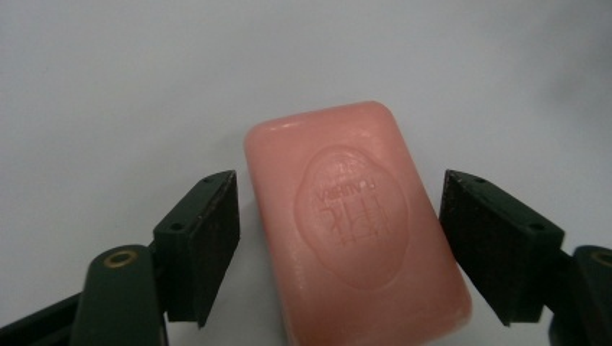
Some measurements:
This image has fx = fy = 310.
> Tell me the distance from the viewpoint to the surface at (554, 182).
13.0 cm
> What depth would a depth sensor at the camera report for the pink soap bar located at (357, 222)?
9.1 cm
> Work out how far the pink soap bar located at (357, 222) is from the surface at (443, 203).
2.8 cm
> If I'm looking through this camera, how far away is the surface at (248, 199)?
12.1 cm
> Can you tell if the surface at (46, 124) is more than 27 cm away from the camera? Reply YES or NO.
NO
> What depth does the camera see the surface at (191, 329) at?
10.2 cm
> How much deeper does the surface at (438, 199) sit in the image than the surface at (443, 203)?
2.9 cm
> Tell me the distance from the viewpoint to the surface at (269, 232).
9.3 cm
